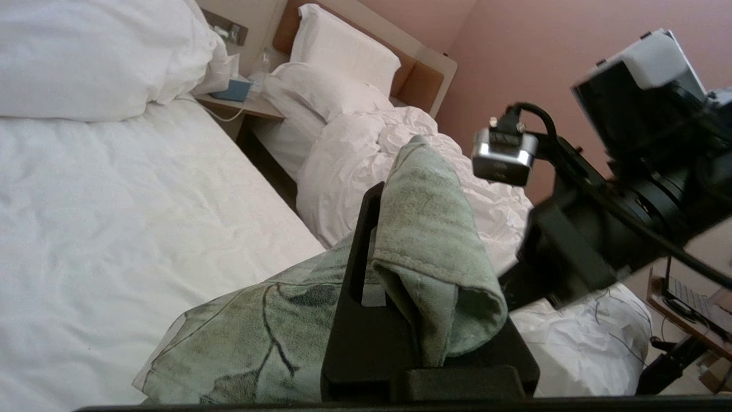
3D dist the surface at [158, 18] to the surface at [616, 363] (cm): 139.0
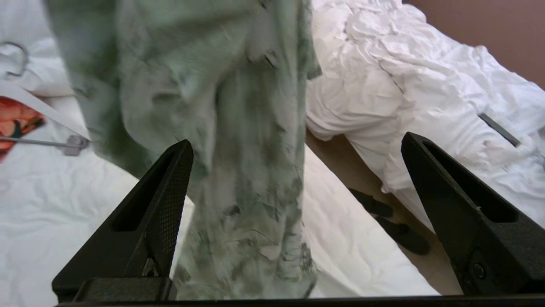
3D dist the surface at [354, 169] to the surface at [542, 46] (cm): 135.4
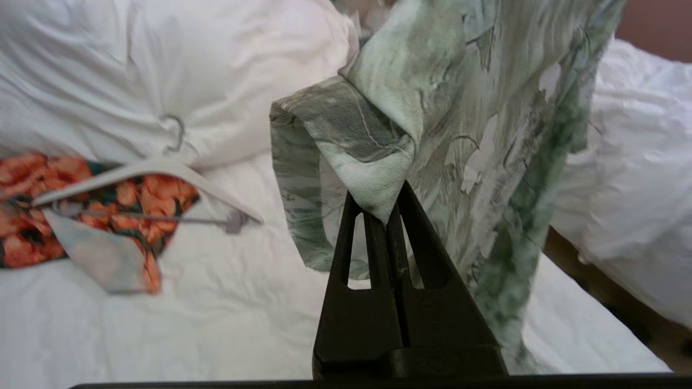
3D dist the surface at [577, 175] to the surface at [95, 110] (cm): 127.8
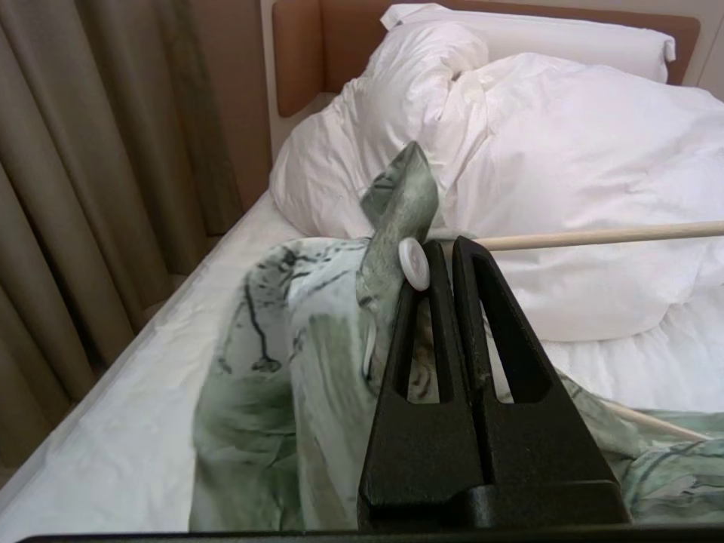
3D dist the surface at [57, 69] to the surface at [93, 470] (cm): 117.5
